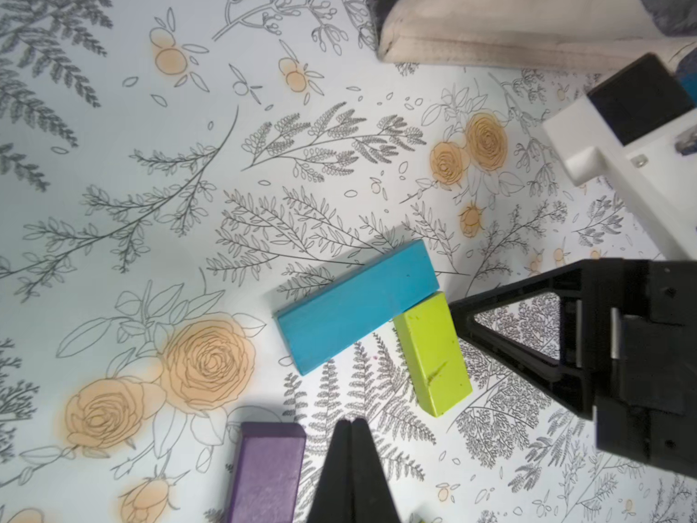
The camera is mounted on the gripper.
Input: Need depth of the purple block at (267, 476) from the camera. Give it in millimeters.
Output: ~137 mm
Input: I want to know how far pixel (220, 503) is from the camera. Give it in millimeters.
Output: ~142 mm
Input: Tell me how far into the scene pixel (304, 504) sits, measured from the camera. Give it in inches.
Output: ~2.5 in
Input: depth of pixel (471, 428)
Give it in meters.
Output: ~0.202 m
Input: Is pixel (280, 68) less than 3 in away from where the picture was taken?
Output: No
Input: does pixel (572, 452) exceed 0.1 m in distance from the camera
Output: Yes
